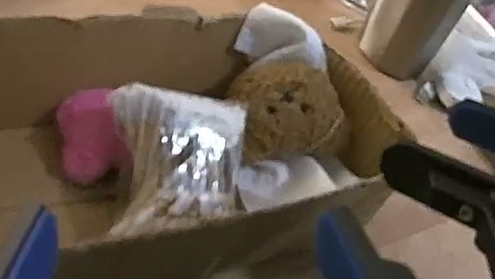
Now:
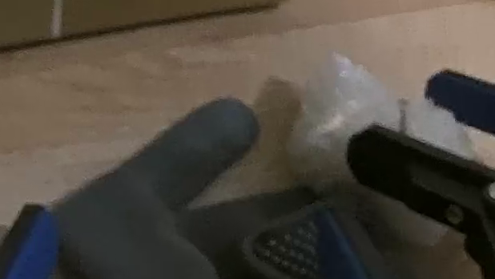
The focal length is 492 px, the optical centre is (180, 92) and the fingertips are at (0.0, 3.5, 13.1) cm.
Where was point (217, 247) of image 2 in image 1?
out of view
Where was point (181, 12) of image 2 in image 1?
[285, 249]
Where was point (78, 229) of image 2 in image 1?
out of view
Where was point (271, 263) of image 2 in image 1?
out of view
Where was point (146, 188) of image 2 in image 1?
out of view
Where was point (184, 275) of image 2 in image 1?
out of view
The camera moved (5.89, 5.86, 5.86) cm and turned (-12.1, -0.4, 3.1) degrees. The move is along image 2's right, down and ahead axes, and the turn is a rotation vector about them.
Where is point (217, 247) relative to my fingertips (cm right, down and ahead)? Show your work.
In image 1: out of view, so can't triangulate
Depth by eye ≈ 13.0 cm
Right of the camera = (x - centre x) * depth / focal length = (217 - 180) * 13.0 / 492 = 1.0 cm
Down from the camera = (y - centre y) * depth / focal length = (247 - 92) * 13.0 / 492 = 4.1 cm
Offset = (right, down, depth) - fingertips = (1.0, 4.1, 13.0) - (0.0, 3.5, 13.1) = (1.0, 0.6, -0.1) cm
Between the fingers? yes
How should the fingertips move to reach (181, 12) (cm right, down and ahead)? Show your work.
In image 1: (285, 249)
Lens distortion: too large to triangulate
Depth by eye ≈ 19.3 cm
Right of the camera = (x - centre x) * depth / focal length = (181 - 180) * 19.3 / 492 = 0.0 cm
Down from the camera = (y - centre y) * depth / focal length = (12 - 92) * 19.3 / 492 = -3.1 cm
Offset = (right, down, depth) - fingertips = (0.0, -3.1, 19.3) - (0.0, 3.5, 13.1) = (0.0, -6.6, 6.2) cm
Between the fingers? no
